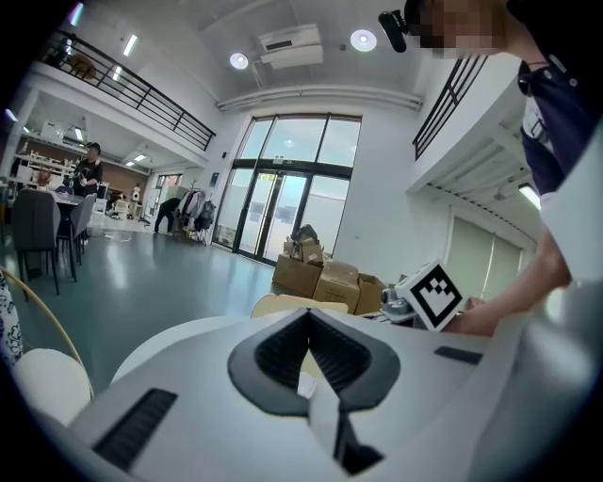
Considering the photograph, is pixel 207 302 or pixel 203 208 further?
pixel 203 208

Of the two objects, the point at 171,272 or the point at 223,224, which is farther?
the point at 223,224

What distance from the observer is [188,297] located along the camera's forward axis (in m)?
1.365

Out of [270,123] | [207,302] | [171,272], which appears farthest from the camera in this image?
[270,123]

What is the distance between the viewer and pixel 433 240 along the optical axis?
2.318m

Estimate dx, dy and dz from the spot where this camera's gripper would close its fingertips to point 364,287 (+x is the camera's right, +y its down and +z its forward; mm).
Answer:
(835, 600, 1708)

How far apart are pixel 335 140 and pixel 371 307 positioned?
3.773 meters

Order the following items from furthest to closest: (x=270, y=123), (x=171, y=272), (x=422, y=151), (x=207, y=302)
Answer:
(x=270, y=123) > (x=422, y=151) > (x=171, y=272) > (x=207, y=302)

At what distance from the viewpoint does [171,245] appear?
2653mm

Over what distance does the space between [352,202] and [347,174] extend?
0.769 m

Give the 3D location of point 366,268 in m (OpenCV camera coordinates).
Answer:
(1.270, 0.575, 2.695)

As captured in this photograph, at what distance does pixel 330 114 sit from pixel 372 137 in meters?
1.515

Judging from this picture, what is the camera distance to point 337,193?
3.153 meters

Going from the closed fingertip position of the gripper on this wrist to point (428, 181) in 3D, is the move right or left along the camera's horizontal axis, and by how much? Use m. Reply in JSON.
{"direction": "right", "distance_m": 2.091}

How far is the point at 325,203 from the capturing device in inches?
126.76

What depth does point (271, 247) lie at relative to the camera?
11.456 feet

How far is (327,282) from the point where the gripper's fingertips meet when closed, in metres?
1.905

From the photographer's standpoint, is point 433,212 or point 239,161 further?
point 239,161

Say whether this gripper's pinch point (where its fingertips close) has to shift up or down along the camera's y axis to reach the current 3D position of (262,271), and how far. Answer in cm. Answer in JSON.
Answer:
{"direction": "down", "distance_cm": 63.1}

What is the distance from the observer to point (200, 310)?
1248 millimetres

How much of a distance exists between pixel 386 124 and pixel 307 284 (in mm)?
4098

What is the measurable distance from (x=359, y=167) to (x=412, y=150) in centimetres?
137.3

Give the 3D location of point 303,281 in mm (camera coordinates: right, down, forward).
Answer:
(18, 715, 2376)

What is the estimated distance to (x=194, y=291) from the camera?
1512 mm

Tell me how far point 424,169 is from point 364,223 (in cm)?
145.9

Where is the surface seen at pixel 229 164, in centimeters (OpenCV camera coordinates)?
(-225.7, -234.7, 380.0)

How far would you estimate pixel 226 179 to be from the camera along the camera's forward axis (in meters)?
3.896
